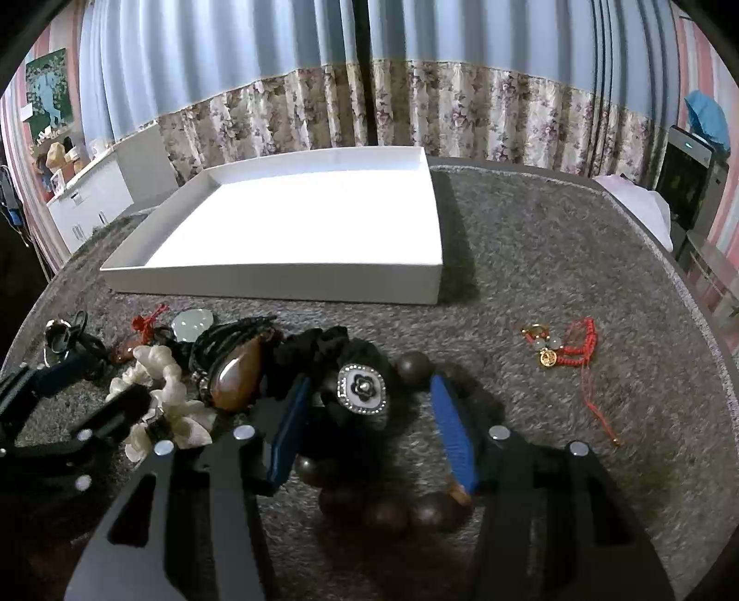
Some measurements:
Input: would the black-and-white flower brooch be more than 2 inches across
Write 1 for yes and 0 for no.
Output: 0
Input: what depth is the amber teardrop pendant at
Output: about 4.7 inches
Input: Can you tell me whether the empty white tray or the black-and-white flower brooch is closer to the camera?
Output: the black-and-white flower brooch
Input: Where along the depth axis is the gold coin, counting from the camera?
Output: about 5.6 inches
